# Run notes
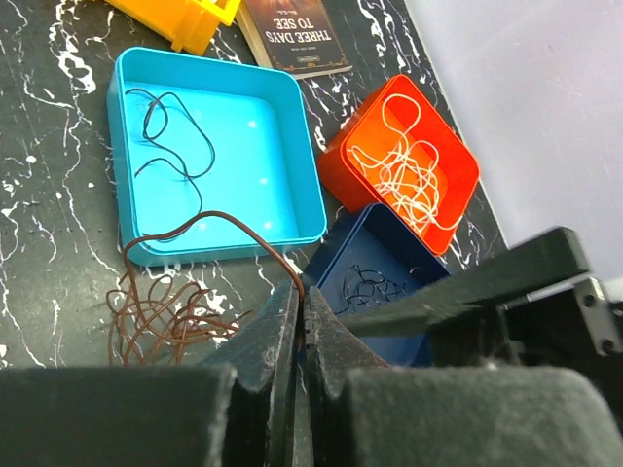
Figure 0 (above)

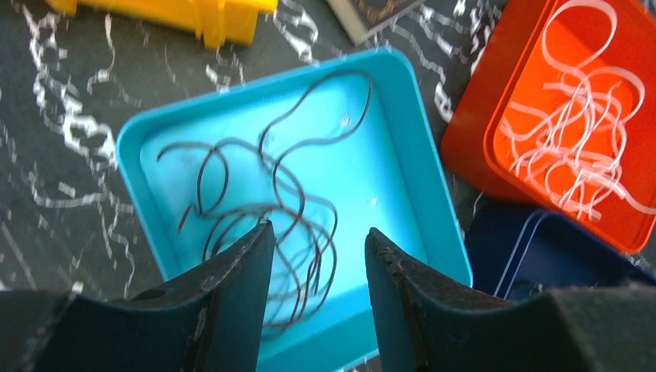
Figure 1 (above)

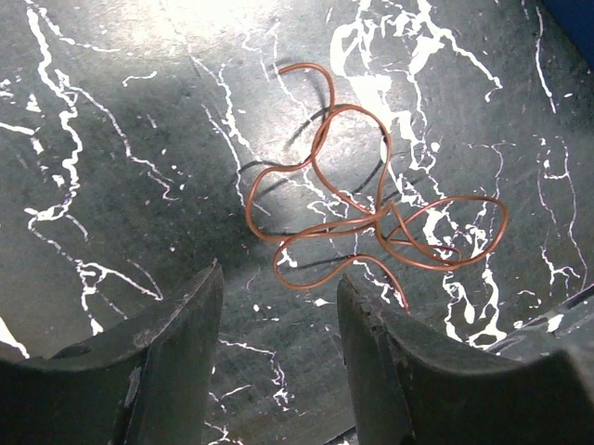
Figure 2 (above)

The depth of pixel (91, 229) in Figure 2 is 16.8cm.
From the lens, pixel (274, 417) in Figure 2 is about 23.2cm away.
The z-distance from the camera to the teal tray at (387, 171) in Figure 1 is 27.1cm.
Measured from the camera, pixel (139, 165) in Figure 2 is 16.5cm away.
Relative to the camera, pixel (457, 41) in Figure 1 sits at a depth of 29.1cm.
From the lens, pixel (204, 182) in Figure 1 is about 23.4cm away.
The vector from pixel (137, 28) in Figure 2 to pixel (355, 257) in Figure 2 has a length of 14.2cm.
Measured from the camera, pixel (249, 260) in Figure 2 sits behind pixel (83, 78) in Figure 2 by 4.5cm.
